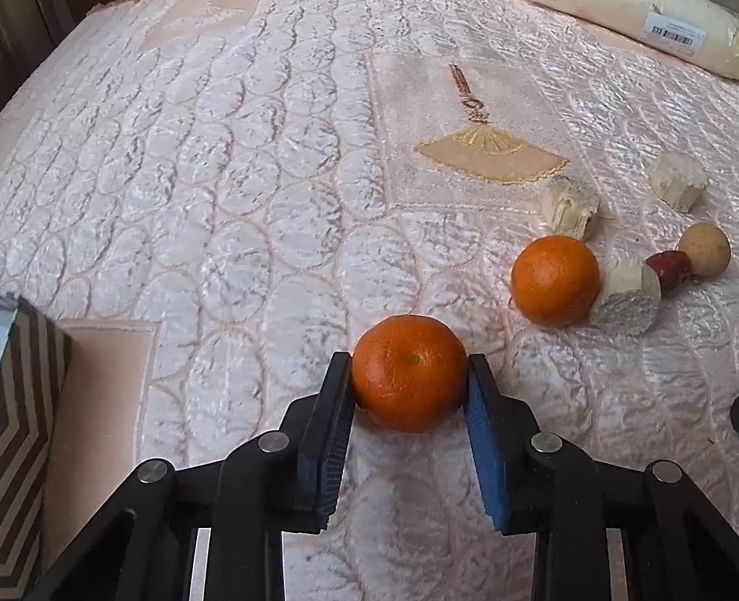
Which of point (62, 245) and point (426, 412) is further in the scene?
point (62, 245)

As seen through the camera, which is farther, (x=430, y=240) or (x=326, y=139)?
(x=326, y=139)

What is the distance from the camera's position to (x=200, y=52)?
241 millimetres

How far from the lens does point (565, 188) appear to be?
0.152m

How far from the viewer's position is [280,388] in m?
0.132

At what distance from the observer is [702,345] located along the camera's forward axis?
0.431 ft

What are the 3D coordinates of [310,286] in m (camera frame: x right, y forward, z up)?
(-0.022, 0.150, 0.005)

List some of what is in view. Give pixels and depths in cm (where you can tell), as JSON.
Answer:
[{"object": "red date", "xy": [667, 269], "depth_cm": 13.3}, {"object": "pale cut chunk", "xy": [625, 297], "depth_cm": 12.1}, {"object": "wrapped white radish", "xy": [635, 16], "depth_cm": 22.8}, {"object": "quilted bedspread", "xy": [254, 209], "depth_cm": 16.8}, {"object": "embroidered fan", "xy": [492, 153], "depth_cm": 18.3}, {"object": "striped box", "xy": [12, 455]}]

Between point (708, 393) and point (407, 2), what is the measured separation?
34.2 cm

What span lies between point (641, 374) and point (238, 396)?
14.6 cm

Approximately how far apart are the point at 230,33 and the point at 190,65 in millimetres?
49

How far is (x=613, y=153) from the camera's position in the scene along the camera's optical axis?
0.185 metres

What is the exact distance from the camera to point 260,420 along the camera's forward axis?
12.7cm

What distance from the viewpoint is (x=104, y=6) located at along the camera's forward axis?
0.341 m

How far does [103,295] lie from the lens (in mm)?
150

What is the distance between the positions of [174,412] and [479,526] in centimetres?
10.7

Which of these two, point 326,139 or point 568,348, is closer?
point 568,348

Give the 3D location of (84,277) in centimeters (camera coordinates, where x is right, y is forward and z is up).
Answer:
(-13.1, 15.4, 0.7)
